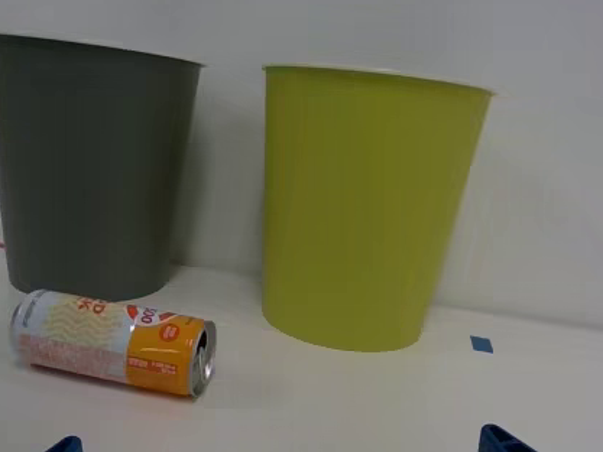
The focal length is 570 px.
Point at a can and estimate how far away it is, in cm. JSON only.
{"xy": [93, 337], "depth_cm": 37.5}
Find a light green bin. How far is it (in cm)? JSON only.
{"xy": [363, 200], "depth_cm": 45.2}
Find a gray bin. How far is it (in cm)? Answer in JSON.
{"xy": [88, 168], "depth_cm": 48.8}
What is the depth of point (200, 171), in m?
0.655
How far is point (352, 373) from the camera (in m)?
0.455
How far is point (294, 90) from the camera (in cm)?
44.7
